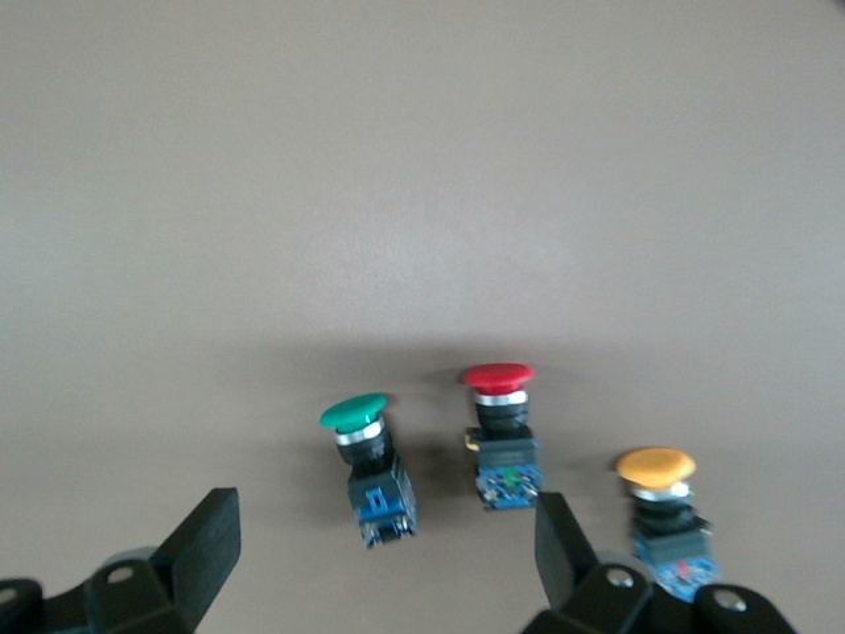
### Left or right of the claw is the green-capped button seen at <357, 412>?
Left, as far as I can tell.

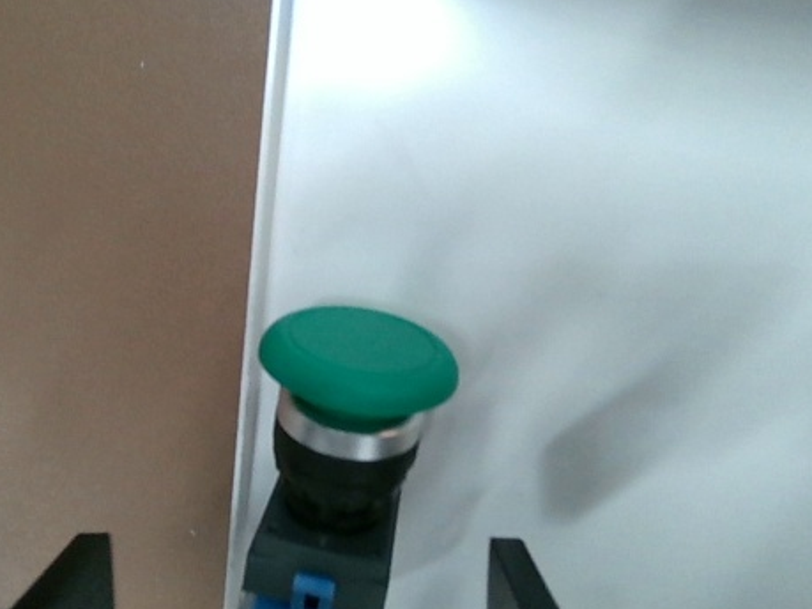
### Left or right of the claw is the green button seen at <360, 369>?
Right, as far as I can tell.

